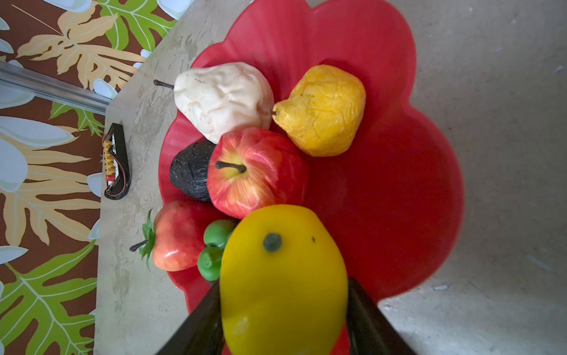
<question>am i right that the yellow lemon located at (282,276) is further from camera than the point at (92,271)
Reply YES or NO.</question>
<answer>NO</answer>
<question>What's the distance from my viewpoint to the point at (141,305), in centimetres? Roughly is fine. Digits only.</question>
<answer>32</answer>
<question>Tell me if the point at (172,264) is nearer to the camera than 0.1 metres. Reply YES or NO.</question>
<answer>NO</answer>
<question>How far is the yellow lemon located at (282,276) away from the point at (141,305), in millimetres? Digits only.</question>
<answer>375</answer>
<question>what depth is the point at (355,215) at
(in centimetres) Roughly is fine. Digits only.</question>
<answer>14</answer>
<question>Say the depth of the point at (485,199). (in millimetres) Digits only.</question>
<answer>112</answer>
